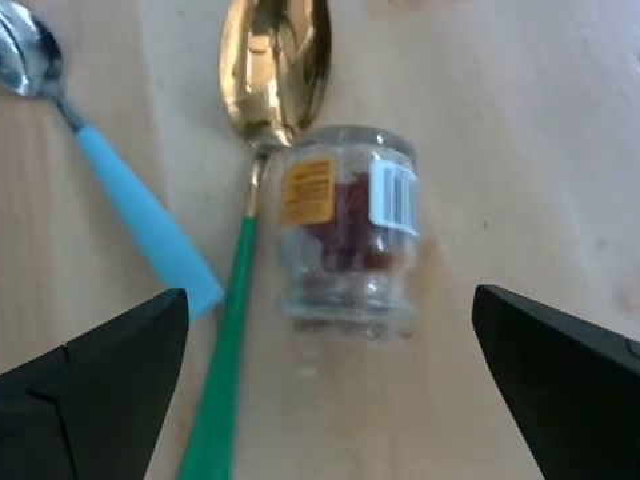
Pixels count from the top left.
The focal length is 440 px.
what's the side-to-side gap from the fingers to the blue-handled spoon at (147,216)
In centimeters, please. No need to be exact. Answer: Left 6 cm
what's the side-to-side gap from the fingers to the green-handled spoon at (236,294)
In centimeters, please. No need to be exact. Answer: Left 3 cm
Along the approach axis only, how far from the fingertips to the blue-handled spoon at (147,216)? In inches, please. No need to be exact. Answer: 2 in
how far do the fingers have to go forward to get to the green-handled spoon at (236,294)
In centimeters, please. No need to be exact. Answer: 3 cm
